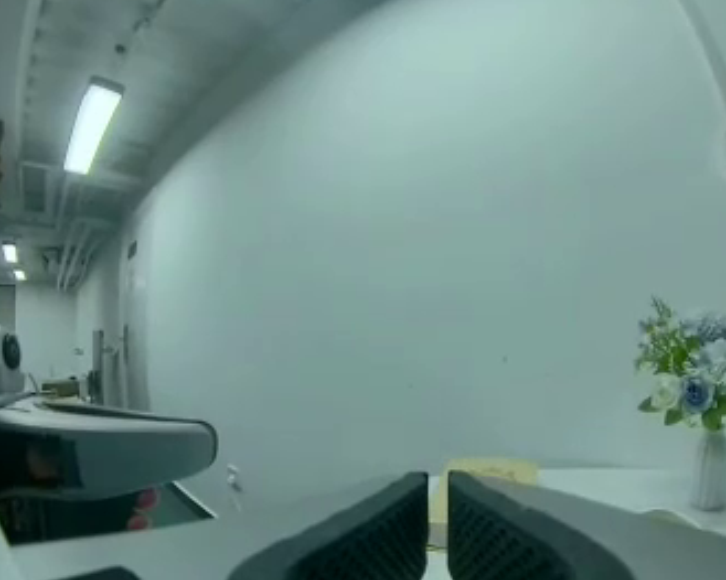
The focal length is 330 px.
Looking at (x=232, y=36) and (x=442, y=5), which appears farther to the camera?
(x=232, y=36)

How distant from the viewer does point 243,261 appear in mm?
1385

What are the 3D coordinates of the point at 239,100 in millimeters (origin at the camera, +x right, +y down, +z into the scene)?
(-677, -988, 1656)

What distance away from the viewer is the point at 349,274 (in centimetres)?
97.2

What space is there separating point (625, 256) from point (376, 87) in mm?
887

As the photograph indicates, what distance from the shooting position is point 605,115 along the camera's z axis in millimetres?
546

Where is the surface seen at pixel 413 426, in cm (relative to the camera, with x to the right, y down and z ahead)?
(11.8, 34.0, 78.2)

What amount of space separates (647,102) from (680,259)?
0.346 meters

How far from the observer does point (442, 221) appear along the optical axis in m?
0.786

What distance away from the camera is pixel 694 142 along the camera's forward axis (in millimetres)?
424

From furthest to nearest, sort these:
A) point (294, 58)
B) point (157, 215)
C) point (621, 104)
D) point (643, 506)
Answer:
point (157, 215) → point (294, 58) → point (621, 104) → point (643, 506)

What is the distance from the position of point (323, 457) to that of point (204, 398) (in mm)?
881

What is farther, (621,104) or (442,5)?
(442,5)

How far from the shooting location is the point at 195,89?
205.7 centimetres

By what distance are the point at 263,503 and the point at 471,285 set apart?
1189 mm

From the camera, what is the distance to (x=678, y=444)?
398 millimetres

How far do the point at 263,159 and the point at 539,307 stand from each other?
1.235 meters

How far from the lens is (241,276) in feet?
4.536

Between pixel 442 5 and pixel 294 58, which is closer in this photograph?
pixel 442 5

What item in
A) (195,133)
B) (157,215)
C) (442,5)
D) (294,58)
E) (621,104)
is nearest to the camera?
(621,104)

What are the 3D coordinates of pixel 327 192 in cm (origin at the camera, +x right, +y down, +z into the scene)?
(-11.8, -31.0, 107.4)

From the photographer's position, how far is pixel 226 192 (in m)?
1.576

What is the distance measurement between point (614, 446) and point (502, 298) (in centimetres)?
38.3
